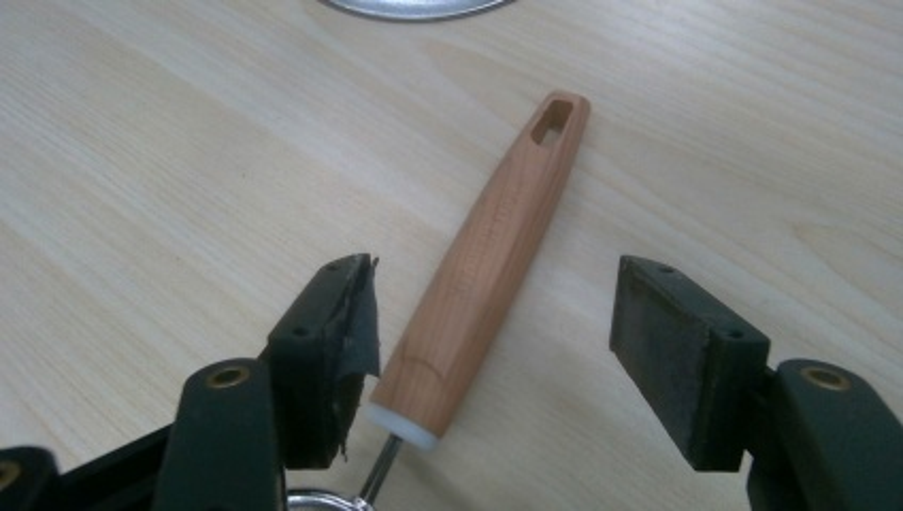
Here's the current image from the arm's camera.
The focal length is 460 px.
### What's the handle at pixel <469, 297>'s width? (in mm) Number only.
23

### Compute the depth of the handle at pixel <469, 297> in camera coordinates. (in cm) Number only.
13.1

